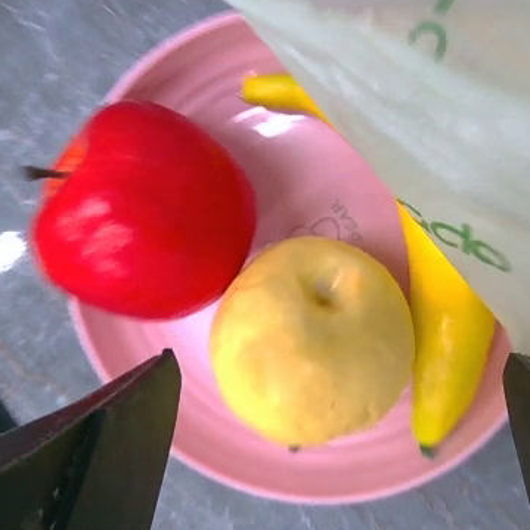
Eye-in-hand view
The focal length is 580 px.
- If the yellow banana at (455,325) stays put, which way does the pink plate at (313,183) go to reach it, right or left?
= right
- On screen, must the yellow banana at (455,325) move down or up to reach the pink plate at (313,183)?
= up
